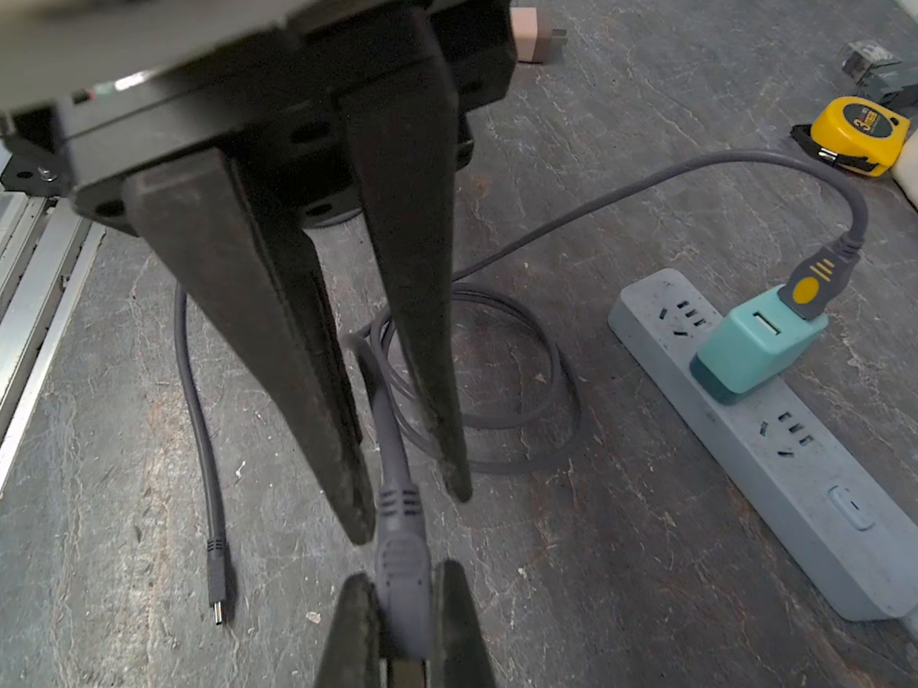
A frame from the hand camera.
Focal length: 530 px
Tool tip moves 400 millimeters along its heading. Still short of the teal charger afterwards?
(A) Yes
(B) No
=> B
What's the sideways correction so the jaws line up with the power strip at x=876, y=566?
(A) 207 millimeters right
(B) 207 millimeters left
=> A
right shift needed to reach the teal charger?
(A) No
(B) Yes
=> B
Distance of the power strip from the lens?
(A) 226 millimeters
(B) 336 millimeters
(C) 745 millimeters
(D) 501 millimeters
=> A
